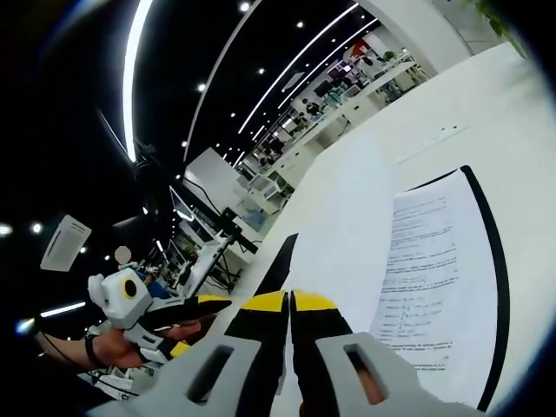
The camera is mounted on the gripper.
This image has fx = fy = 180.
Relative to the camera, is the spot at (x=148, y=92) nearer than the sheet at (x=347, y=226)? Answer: No.
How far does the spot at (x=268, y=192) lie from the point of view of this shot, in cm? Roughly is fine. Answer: Roughly 346 centimeters.
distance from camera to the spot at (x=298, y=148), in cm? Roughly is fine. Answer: Around 265 centimeters.
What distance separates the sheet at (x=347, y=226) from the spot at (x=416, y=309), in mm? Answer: ~220 millimeters
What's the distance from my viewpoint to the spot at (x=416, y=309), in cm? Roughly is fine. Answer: I'd estimate 12 centimeters.
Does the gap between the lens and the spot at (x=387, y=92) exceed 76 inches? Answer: Yes.
